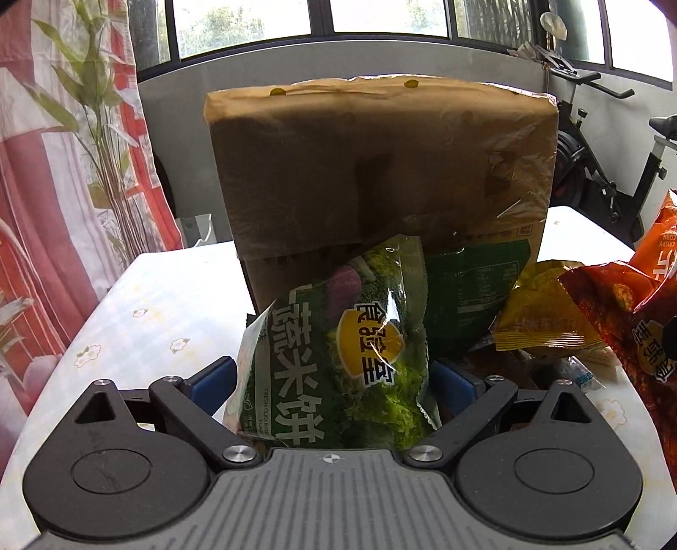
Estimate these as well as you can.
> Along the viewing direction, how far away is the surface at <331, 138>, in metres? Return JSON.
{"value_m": 0.199}
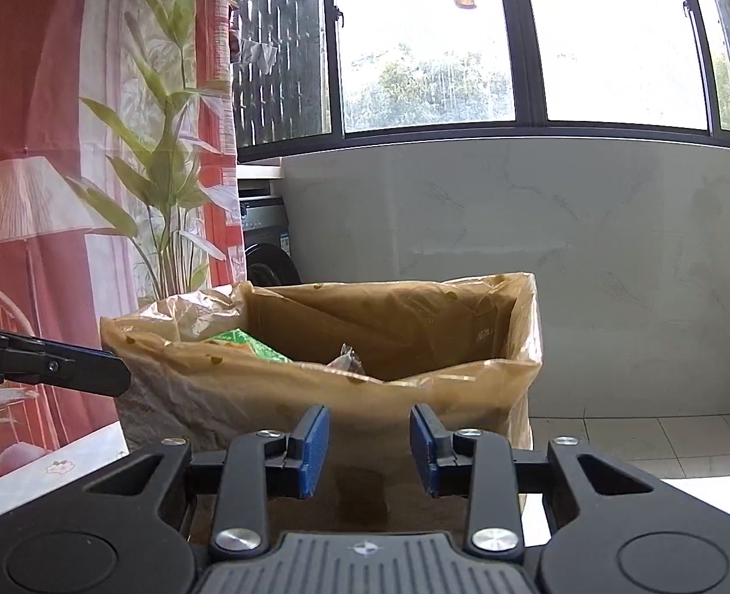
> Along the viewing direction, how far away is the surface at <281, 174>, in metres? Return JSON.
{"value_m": 1.576}
